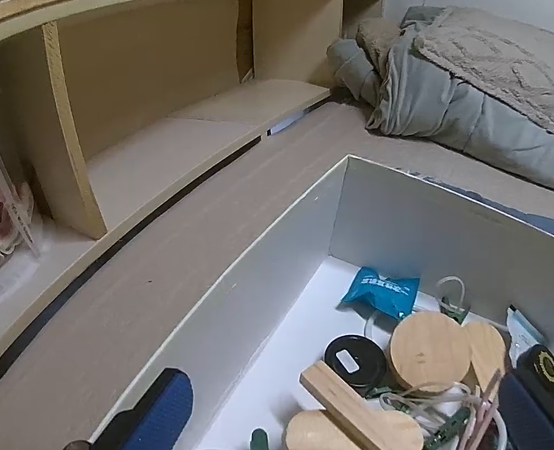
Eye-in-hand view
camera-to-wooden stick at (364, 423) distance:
183 millimetres.
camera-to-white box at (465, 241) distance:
291 millimetres.
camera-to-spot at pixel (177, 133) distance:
642 millimetres.
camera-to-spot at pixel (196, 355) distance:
178 millimetres.
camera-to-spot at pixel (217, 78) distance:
855 millimetres.
